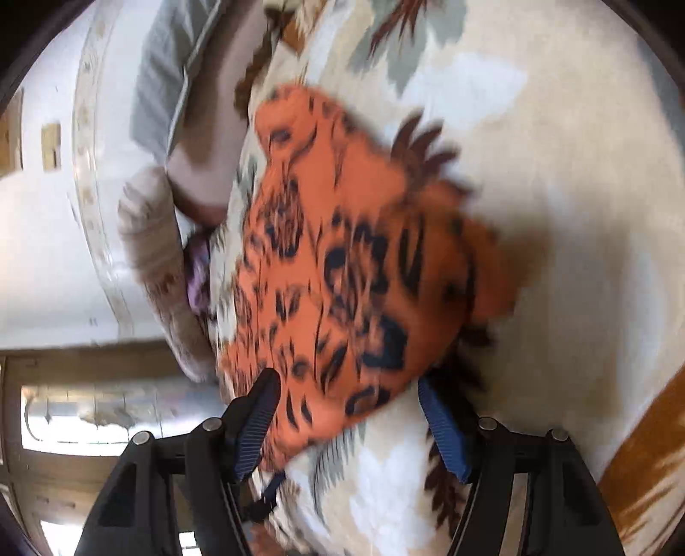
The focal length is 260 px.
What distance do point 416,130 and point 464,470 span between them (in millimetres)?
145

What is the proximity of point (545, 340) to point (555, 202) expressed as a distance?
0.046 meters

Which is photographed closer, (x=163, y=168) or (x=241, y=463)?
(x=241, y=463)

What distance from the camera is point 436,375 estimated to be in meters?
0.103

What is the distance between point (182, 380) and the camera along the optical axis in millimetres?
1080

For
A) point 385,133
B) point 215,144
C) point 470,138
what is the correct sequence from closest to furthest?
1. point 470,138
2. point 385,133
3. point 215,144

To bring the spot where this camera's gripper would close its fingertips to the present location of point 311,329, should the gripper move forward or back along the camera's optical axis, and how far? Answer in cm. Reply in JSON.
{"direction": "forward", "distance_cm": 3.7}

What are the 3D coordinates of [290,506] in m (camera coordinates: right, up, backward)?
(-0.093, -0.334, -0.326)

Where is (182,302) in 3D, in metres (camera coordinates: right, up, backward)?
(-0.446, -0.002, -0.613)

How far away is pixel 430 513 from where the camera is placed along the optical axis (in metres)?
0.102

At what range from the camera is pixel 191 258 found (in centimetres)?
59.5

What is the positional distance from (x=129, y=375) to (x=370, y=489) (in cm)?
137.8

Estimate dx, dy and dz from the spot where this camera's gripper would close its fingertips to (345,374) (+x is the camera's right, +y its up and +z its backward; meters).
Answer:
(-0.002, -0.001, -0.003)

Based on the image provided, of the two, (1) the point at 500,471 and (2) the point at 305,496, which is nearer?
(1) the point at 500,471

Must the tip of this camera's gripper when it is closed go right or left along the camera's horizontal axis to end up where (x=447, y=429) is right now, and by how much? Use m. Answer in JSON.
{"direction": "right", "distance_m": 0.033}

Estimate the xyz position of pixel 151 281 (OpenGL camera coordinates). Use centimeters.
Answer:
(-45.5, 4.7, -48.8)

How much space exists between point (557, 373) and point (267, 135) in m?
0.254

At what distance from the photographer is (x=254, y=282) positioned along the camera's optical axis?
0.271m

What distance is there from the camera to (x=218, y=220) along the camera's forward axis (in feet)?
1.841

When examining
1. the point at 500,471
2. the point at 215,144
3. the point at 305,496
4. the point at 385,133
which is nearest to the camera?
the point at 500,471

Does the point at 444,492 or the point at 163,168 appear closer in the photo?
the point at 444,492

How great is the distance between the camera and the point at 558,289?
6.5 centimetres

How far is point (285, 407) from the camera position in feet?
0.647

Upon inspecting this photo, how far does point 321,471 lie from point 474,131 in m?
0.282

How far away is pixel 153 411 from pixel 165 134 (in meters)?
1.172

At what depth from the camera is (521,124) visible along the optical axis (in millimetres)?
64

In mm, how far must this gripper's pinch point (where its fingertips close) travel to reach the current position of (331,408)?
28
